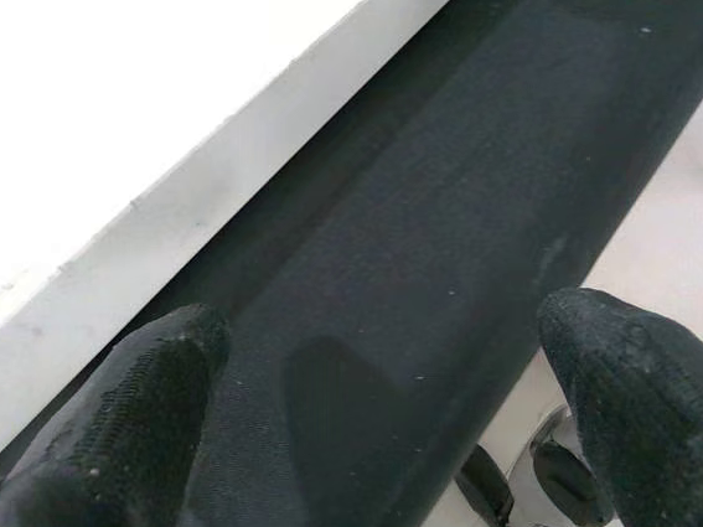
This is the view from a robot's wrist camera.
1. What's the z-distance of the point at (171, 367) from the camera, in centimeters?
7.7 centimeters
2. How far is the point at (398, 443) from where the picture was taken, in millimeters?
128 millimeters
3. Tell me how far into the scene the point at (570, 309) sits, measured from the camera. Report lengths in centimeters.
8.8 centimeters
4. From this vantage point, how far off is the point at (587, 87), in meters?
0.182 meters
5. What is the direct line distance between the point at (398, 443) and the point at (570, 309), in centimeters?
6.1 centimeters
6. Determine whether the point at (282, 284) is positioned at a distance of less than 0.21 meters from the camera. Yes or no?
Yes
